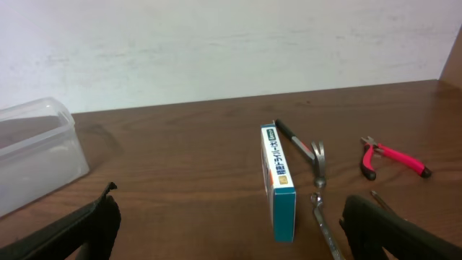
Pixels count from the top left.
Relative to the camera, the container located at (42, 158) sits at a depth of 33.4 centimetres.
Lining my fingers up with the box located at (279, 188) takes a sideways move of 4.9 centimetres to the right.
The forward distance from the fingertips along the gripper's pointing direction to the box located at (279, 188) is 11.1 centimetres.
The horizontal offset in the image from the tool tip to the container located at (42, 158) is 27.0 centimetres to the left.
